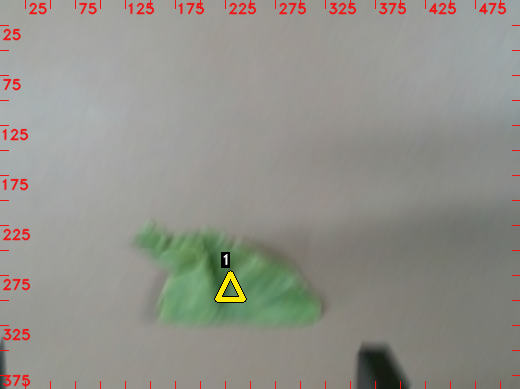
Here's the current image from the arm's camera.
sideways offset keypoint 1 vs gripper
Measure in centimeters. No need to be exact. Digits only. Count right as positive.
2
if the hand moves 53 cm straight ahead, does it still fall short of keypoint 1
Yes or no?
No
